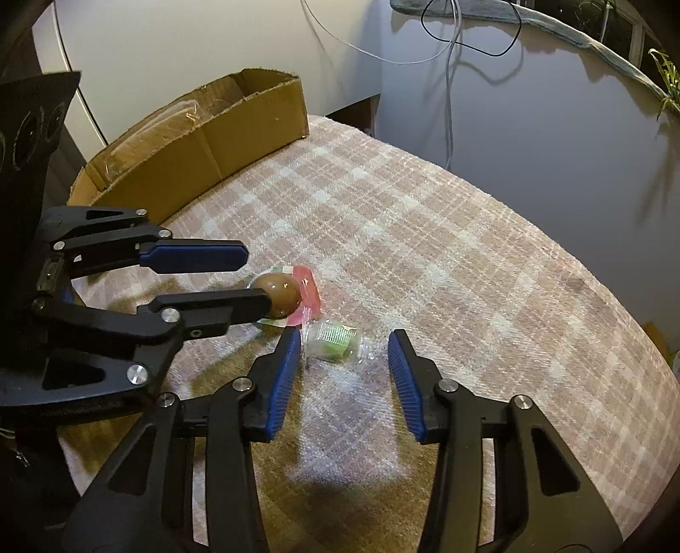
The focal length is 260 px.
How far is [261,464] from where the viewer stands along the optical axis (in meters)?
0.098

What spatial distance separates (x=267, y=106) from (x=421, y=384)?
22.7 cm

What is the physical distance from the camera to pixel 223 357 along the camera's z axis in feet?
0.425

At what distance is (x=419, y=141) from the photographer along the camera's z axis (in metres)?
0.626

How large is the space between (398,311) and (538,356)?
9.0 centimetres

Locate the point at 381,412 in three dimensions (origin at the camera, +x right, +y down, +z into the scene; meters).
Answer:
(0.019, 0.068, 0.110)

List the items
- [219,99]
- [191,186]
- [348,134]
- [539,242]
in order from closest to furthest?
[539,242]
[191,186]
[348,134]
[219,99]

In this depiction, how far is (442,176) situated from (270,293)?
0.532 feet

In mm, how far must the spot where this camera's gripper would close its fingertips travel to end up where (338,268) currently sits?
45

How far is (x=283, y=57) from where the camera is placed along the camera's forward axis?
1.191 ft

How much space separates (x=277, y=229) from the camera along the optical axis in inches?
6.88

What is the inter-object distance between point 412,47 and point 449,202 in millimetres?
533

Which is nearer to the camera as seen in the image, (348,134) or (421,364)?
(421,364)

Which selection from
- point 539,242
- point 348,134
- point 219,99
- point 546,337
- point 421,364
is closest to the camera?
point 421,364

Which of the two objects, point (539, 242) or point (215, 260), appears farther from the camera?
point (539, 242)

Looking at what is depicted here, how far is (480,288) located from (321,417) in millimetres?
112

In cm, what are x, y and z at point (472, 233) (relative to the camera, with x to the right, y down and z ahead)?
(8.8, -2.3, 16.0)

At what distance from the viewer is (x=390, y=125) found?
2.160 feet

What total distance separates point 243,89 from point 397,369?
0.382 m

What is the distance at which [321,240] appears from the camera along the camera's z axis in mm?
166

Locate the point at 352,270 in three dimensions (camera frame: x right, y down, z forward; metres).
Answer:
(0.006, 0.001, 0.153)

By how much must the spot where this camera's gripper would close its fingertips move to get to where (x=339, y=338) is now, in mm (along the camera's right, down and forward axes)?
(-2, -2, -5)

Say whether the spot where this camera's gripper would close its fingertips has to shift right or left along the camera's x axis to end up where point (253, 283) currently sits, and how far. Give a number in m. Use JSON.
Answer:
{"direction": "left", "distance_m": 0.048}

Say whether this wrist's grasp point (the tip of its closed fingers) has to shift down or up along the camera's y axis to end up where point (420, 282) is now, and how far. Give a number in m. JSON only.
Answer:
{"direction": "up", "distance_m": 0.028}

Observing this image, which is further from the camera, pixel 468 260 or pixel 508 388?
pixel 468 260

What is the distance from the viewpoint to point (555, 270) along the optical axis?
0.138 m

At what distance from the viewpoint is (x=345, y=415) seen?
110mm
